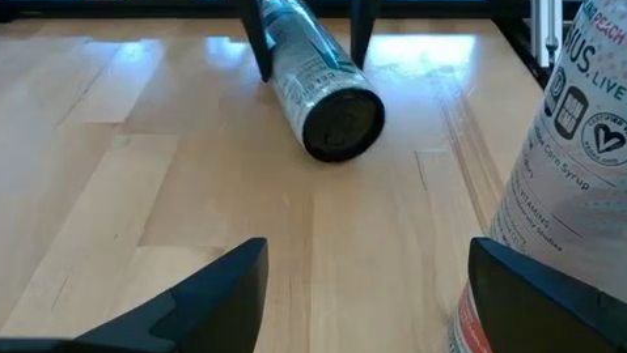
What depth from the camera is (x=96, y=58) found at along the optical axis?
0.386 m

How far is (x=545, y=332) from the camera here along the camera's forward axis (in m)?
0.072

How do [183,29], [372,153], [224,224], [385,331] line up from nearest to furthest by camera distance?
[385,331], [224,224], [372,153], [183,29]

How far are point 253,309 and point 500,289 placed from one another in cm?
5.2

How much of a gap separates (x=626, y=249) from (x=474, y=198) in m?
0.165

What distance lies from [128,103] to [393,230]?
22.6cm

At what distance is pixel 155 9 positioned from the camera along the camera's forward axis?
44.5cm

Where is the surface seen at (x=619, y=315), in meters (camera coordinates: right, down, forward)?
(0.047, 0.022, 0.063)

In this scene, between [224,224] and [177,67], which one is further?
[177,67]

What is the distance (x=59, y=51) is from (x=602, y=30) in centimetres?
43.8

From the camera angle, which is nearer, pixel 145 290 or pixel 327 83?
pixel 145 290

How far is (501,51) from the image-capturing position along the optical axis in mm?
390

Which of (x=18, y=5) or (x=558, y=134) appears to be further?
(x=18, y=5)

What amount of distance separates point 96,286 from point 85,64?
0.808 ft

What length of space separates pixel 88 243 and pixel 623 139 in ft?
0.783

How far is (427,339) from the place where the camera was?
0.610 feet

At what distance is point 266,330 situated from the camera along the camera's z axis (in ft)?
0.626

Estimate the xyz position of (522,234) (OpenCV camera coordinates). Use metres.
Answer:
(0.056, 0.016, 0.110)

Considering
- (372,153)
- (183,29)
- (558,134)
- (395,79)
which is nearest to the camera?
(558,134)

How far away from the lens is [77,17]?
451mm

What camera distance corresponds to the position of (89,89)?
346 mm

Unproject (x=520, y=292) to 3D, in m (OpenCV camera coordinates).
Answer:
(0.040, 0.022, 0.080)

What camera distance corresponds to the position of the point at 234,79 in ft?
1.170
